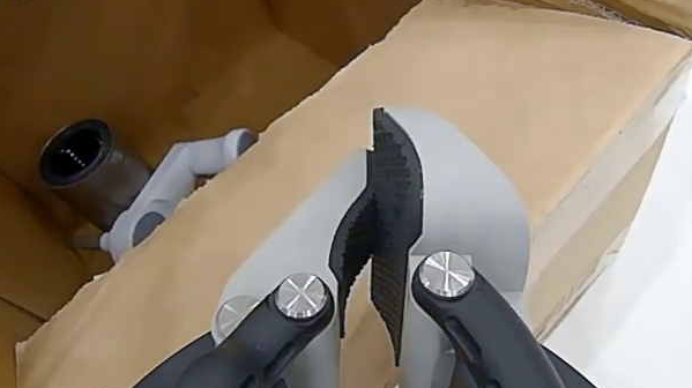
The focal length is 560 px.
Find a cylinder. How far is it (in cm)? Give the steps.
Location: (105, 178)
Edges: (65, 200), (117, 142)
Size in the image = √((117 - 65)² + (200 - 142)²) = 78 px
Physical size ≈ 4.1 cm
Depth = focal length · physical size / size in the image = 560 · 4.1 / 78 = 29.4 cm
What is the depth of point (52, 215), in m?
0.333
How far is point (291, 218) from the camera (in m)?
0.107
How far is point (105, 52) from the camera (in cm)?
32.3
